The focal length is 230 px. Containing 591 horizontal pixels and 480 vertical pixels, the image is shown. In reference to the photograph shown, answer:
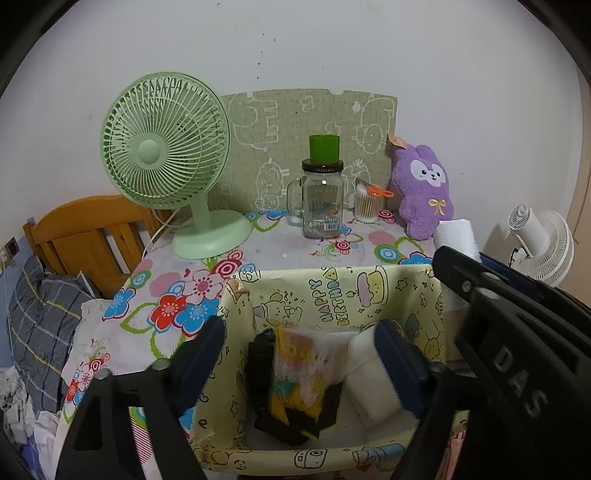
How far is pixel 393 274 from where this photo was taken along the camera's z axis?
0.651 ft

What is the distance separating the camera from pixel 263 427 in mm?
141

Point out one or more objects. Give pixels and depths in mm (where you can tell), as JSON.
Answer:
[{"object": "white block", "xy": [372, 384], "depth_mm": 158}, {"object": "flowered bench", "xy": [177, 291], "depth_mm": 319}, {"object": "cartoon tissue pack", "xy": [295, 377]}, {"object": "yellow cartoon box", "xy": [332, 291], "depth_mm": 206}]

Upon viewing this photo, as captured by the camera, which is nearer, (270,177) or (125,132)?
(125,132)

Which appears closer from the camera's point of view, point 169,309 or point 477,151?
point 169,309

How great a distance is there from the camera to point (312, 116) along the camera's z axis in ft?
1.360

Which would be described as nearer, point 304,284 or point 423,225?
point 304,284

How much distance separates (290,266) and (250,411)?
236 mm

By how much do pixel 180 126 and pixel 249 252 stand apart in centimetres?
24.2

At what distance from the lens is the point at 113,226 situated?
50.5cm

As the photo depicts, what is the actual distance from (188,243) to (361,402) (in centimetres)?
38.4

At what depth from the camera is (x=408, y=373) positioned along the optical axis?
7.3cm

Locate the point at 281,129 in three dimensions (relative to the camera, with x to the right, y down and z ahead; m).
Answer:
(-0.035, -0.275, 0.431)

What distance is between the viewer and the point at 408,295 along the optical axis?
0.697ft

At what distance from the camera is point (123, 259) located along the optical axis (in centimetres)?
57.6

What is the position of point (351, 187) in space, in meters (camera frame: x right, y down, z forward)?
(0.126, -0.167, 0.509)

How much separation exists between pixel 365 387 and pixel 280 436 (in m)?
0.081

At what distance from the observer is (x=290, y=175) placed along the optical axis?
1.617 feet
